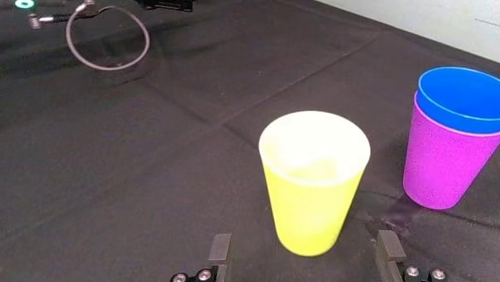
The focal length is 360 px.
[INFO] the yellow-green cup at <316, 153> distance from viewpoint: 24 cm
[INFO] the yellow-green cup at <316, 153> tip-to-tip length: 9 cm
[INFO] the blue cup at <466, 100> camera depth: 26 cm
